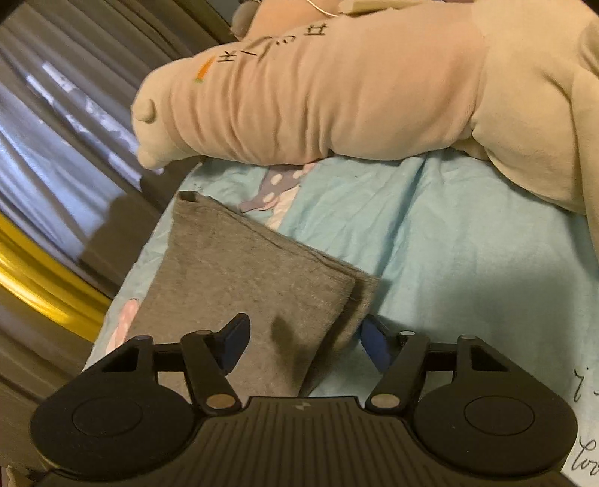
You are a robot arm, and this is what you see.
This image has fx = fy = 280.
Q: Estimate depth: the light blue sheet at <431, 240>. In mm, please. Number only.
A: 163
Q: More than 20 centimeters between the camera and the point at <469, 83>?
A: no
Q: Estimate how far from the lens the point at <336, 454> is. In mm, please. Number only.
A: 41
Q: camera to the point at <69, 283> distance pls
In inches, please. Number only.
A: 34.9
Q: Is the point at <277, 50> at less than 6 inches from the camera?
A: no
